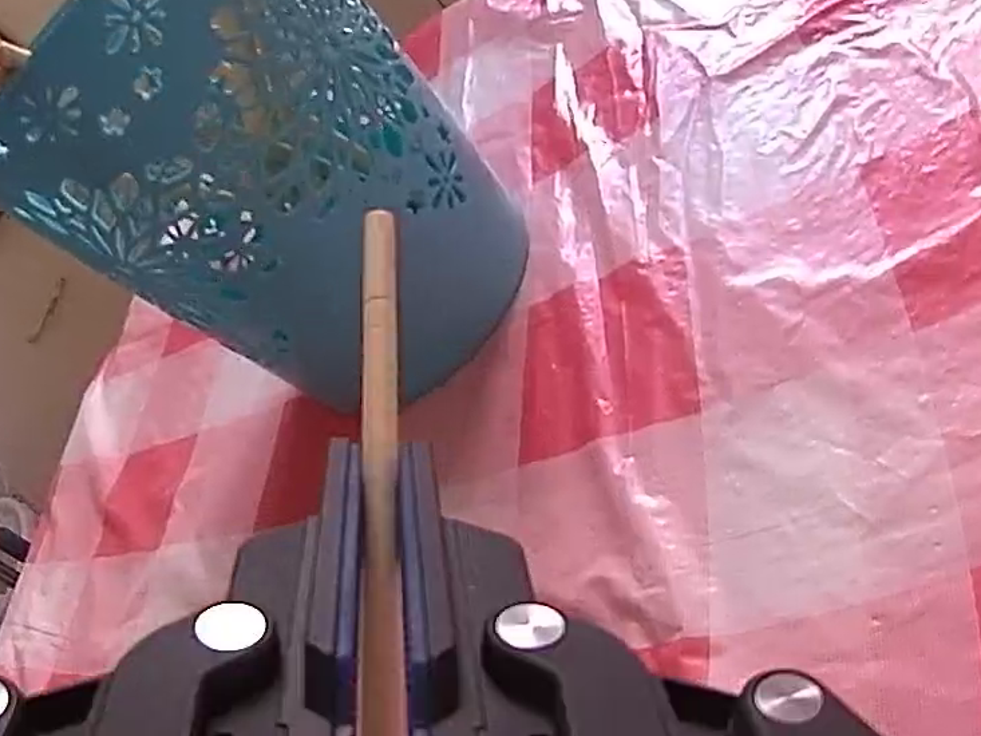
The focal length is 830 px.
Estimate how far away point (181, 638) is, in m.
0.075
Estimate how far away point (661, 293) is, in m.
0.219
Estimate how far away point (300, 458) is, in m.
0.286
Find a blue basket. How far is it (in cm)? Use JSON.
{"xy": [206, 121], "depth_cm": 19.7}
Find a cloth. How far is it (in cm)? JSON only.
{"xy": [950, 351], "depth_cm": 14.7}
